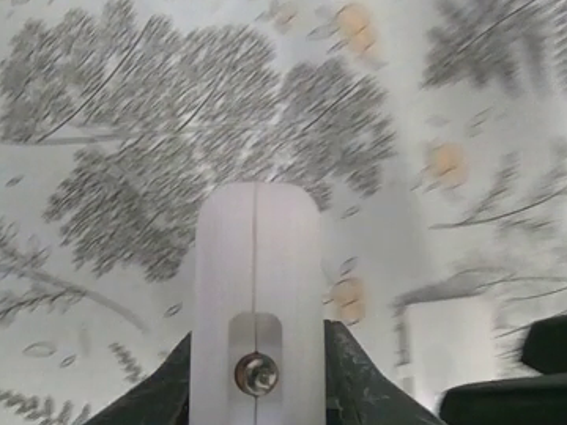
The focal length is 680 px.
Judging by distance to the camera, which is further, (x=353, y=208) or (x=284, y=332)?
(x=353, y=208)

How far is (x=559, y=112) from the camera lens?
0.866 feet

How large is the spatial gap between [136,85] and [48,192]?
0.045 m

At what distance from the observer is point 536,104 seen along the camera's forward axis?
0.261m

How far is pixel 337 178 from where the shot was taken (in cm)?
24.0

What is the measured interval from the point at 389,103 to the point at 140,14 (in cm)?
9.1

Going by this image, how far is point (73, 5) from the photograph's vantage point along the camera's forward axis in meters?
0.218

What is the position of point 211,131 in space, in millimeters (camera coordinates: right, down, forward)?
(-24, -27, 229)

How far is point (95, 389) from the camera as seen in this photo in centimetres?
21.6

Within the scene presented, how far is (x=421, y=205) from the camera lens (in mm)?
248

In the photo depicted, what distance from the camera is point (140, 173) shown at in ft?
0.728

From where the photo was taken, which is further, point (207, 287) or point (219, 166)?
point (219, 166)

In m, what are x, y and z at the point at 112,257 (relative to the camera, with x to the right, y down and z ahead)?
(-0.055, 0.015, 0.219)

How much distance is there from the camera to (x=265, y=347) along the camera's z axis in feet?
0.261

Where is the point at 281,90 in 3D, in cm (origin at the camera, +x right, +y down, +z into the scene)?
(-0.1, -4.2, 23.5)

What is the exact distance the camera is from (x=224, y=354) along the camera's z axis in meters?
0.079

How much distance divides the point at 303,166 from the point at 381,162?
0.097 feet

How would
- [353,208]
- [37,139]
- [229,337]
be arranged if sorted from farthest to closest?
[353,208] → [37,139] → [229,337]

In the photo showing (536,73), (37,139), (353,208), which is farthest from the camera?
(536,73)

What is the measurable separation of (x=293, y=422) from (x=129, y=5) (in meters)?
0.179

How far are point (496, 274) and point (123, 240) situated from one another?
0.453ft

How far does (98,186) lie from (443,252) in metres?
0.125
